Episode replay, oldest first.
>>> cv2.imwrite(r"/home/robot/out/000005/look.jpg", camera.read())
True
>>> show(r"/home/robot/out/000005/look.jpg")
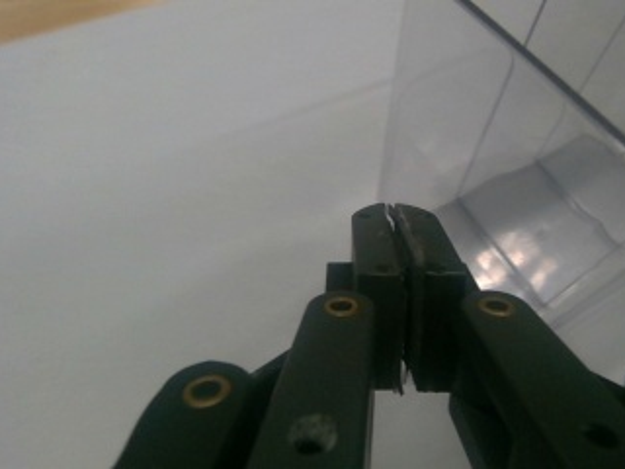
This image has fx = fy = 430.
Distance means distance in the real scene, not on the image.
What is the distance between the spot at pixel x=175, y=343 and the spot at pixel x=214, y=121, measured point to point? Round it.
10 centimetres
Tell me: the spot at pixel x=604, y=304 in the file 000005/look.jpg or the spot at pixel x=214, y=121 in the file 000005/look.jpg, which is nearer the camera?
the spot at pixel x=604, y=304 in the file 000005/look.jpg
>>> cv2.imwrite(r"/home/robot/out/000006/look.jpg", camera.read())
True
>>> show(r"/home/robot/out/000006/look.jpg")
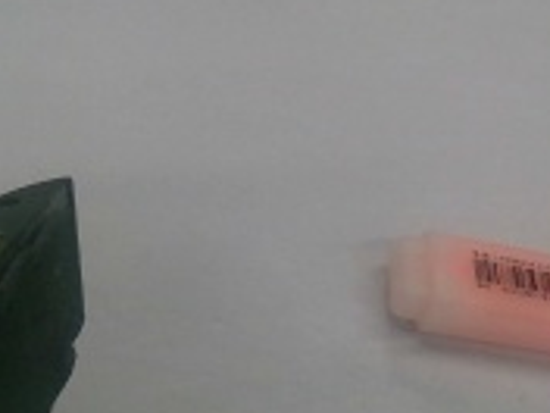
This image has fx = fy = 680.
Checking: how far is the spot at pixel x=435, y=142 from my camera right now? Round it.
21 centimetres
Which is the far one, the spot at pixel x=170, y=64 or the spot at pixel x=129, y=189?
the spot at pixel x=170, y=64
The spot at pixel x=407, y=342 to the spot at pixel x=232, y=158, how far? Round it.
7 centimetres
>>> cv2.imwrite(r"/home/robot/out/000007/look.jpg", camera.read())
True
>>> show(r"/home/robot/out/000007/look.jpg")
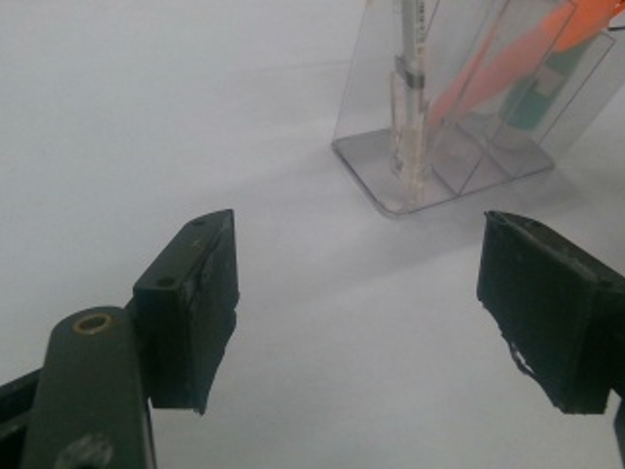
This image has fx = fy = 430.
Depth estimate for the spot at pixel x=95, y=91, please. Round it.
22 centimetres
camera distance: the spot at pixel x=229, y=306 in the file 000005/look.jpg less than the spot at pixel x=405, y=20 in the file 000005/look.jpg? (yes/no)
yes
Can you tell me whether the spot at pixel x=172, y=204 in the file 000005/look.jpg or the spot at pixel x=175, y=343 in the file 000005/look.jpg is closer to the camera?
the spot at pixel x=175, y=343 in the file 000005/look.jpg
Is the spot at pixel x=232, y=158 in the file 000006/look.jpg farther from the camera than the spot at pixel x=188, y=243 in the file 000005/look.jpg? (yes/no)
yes
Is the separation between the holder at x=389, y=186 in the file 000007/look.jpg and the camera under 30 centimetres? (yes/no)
yes
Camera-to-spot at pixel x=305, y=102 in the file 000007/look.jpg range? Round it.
25 centimetres
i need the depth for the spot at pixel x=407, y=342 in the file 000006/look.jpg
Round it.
16 centimetres
